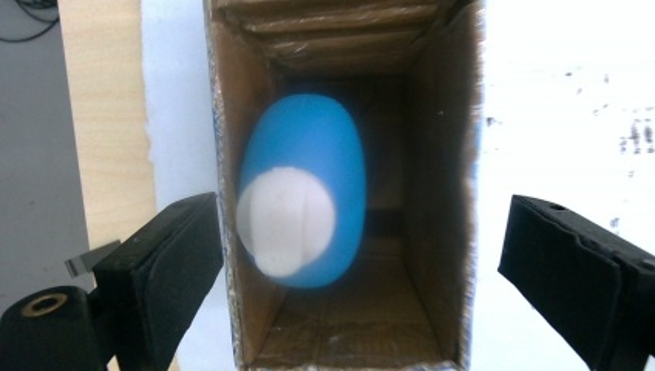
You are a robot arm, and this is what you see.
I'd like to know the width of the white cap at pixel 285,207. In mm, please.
about 30 mm
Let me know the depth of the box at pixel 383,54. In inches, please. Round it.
about 8 in
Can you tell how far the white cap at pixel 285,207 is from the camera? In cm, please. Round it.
about 10 cm
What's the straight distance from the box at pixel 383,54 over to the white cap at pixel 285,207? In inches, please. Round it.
about 6 in
